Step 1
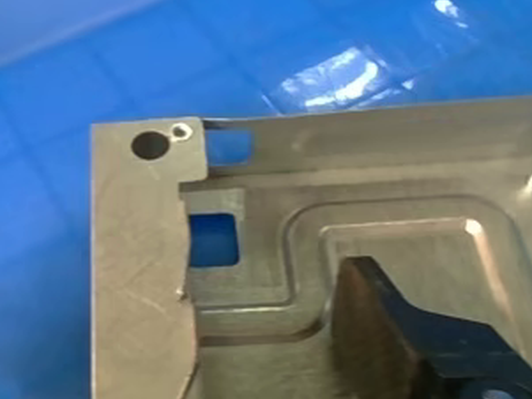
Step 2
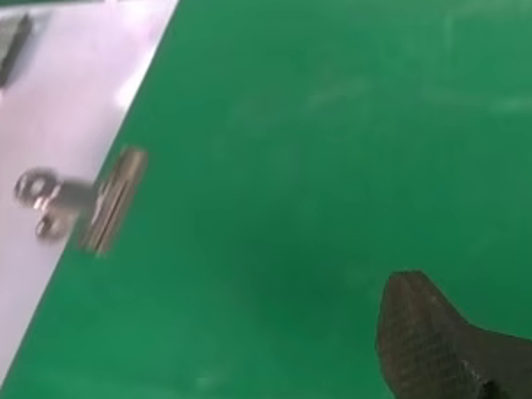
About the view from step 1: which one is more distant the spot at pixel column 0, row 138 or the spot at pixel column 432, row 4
the spot at pixel column 432, row 4
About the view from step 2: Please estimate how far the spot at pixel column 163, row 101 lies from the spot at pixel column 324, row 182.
11.8 cm
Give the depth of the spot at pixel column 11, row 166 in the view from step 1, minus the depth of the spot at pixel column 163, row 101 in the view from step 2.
-20.7 cm
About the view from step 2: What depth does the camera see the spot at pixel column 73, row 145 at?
62.0 cm
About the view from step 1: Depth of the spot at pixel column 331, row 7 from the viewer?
30.3 cm
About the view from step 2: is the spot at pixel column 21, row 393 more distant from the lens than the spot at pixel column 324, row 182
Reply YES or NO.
NO
